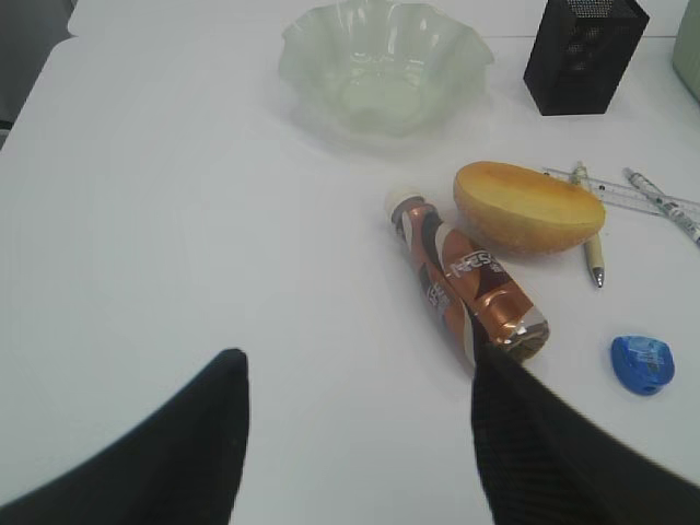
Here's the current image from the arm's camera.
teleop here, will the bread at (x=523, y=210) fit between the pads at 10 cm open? yes
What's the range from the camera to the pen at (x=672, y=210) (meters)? 0.484 m
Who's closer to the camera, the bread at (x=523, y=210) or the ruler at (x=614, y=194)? the bread
